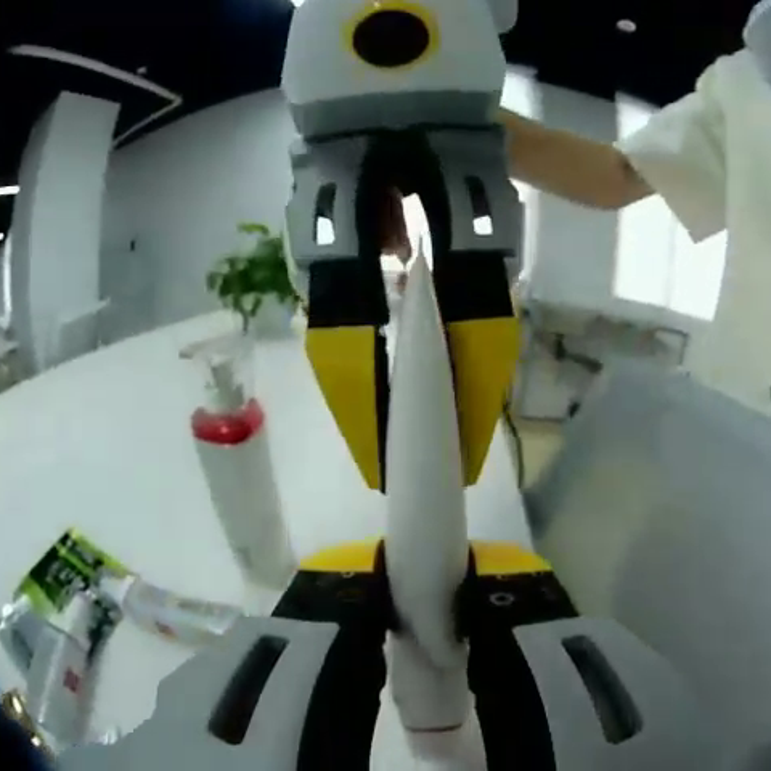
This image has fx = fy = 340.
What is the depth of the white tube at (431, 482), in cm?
8.5
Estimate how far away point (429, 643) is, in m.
0.075
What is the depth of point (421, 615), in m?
0.077
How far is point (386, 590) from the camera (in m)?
0.082
